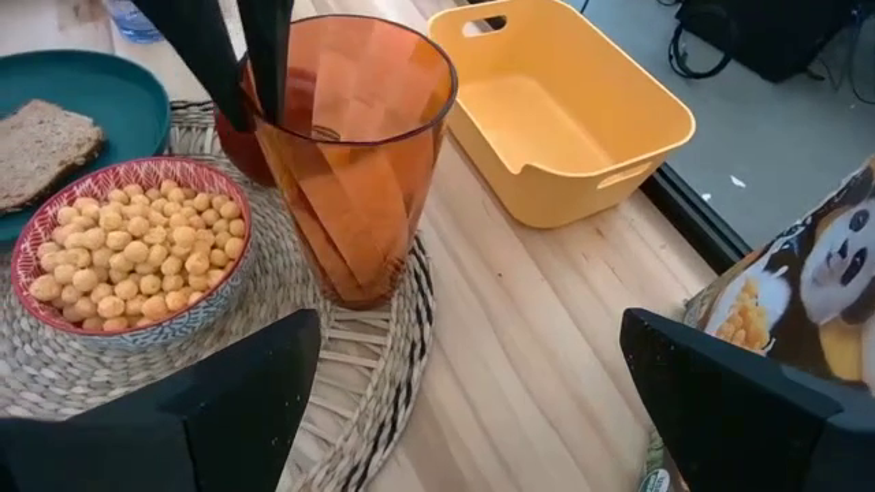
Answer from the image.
left or right of the jaws: the orange translucent faceted cup at <353, 151> left
How far is it, along the gripper's heading, from the fingertips to the orange translucent faceted cup at <353, 151>? 74 mm
Vertically, in the tool's frame, how far is it from the tool tip's line to the orange translucent faceted cup at <353, 151>? up: 31 mm
